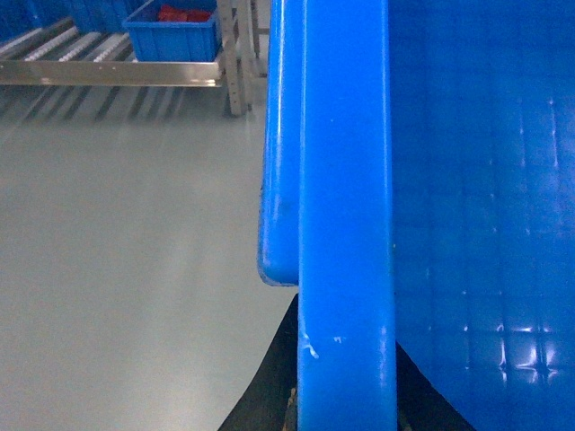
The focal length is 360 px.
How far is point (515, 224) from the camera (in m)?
0.221
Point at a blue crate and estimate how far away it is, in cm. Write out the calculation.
Position in the image: (156, 40)
Opposite edges: (128, 30), (218, 30)
Apparent size = 218 - 128 = 90 px
Actual size ≈ 37.9 cm
Distance from the camera = focal length * actual size / apparent size = 360 * 37.9 / 90 = 151.6 cm
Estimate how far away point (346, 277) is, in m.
0.063
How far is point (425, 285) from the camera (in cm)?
21.3
